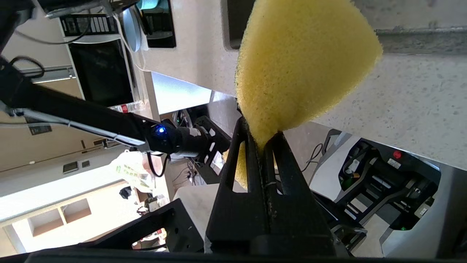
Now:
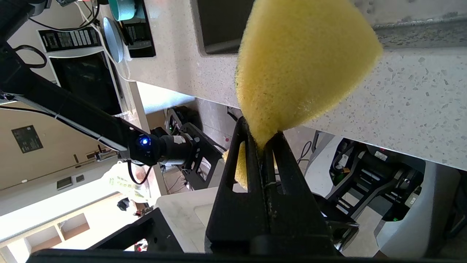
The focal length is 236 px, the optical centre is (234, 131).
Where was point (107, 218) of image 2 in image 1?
[109, 205]
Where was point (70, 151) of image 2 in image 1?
[77, 137]
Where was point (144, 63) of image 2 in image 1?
[162, 54]
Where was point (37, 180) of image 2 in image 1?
[43, 162]
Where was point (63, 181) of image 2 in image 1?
[69, 165]
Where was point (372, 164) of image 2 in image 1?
[384, 171]
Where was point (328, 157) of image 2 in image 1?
[339, 161]
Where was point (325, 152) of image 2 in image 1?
[336, 156]
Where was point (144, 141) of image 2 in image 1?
[160, 129]
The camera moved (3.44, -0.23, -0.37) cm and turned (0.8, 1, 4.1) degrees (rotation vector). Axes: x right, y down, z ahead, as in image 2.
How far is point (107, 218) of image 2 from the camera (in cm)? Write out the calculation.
Match in image 1: (109, 205)
Lens distortion: small
Without the rotation = (109, 205) rotated by (-0.8, -1, -4.1) degrees = (109, 218)
Parallax in x = 109 - 107 = 2 px, too small to triangulate
Estimated depth ≈ 504.0 cm
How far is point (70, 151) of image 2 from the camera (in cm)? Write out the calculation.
Match in image 1: (77, 137)
Lens distortion: small
Without the rotation = (77, 137) rotated by (-0.8, -1, -4.1) degrees = (72, 152)
Parallax in x = 72 - 70 = 2 px, too small to triangulate
Estimated depth ≈ 305.0 cm
